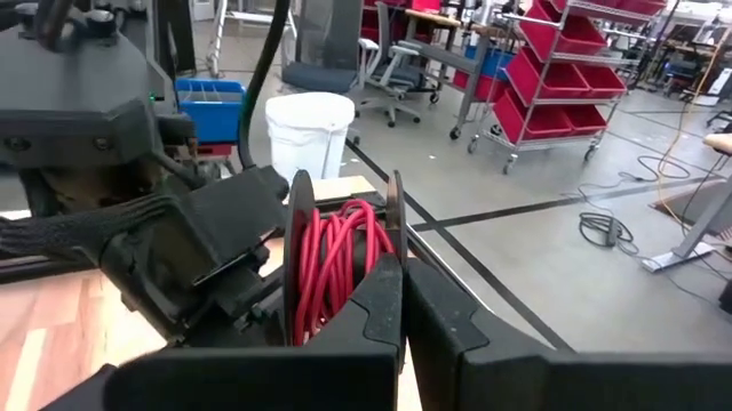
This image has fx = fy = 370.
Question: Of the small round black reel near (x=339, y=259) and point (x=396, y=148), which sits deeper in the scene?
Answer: point (x=396, y=148)

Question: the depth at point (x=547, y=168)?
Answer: 3231 mm

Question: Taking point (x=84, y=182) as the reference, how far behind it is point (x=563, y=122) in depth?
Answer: 2965 mm

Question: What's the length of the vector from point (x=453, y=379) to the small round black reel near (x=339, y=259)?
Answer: 59 mm

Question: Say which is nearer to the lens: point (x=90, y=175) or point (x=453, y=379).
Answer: point (x=453, y=379)

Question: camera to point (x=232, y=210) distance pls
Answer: 167 mm

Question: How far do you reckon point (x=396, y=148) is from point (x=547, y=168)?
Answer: 1343 mm

